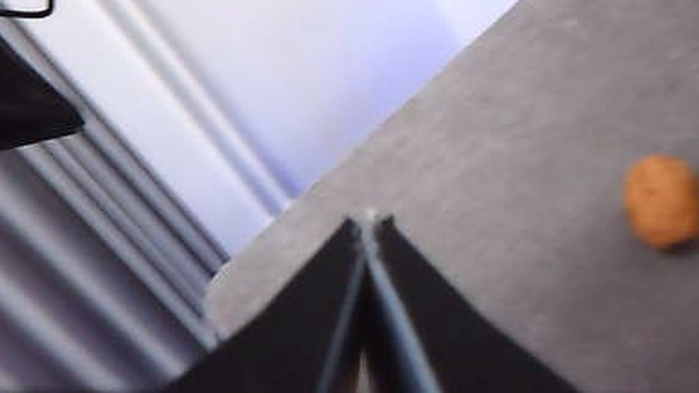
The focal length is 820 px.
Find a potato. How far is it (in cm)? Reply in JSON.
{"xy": [665, 199], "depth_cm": 64.9}
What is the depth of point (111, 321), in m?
1.613
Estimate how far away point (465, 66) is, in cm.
104.2
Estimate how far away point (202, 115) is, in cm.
159.1
